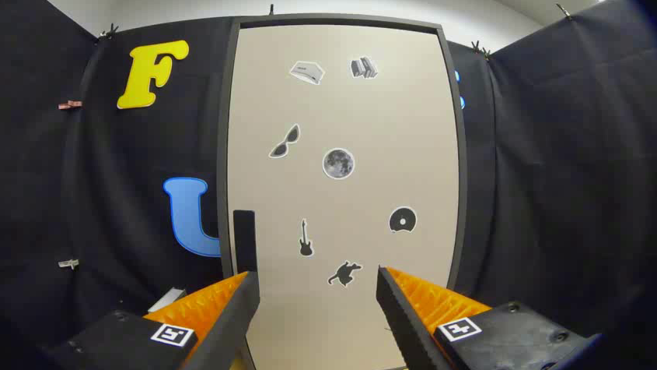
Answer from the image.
Q1. depth of the spot at pixel (245, 266)
Measure in mm. Digits only.
A1. 346

Q2. depth of the spot at pixel (310, 111)
Measure in mm. Digits only.
A2. 351

Q3. depth of the tall beige cabinet door located at (348, 340)
Measure in mm. Digits only.
A3. 364

Q4. depth of the spot at pixel (445, 261)
Measure in mm. Digits only.
A4. 362

Q5. depth of the spot at pixel (171, 46)
Measure in mm. Digits only.
A5. 742

Q6. depth of the spot at pixel (252, 6)
Measure in mm. Digits only.
A6. 851

Q7. what is distance of the spot at pixel (403, 95) to the camera
Measure in mm. Digits only.
A7. 356

Q8. What's the range from the camera to the spot at pixel (482, 96)? Measure in mm. Digits only.
A8. 1040

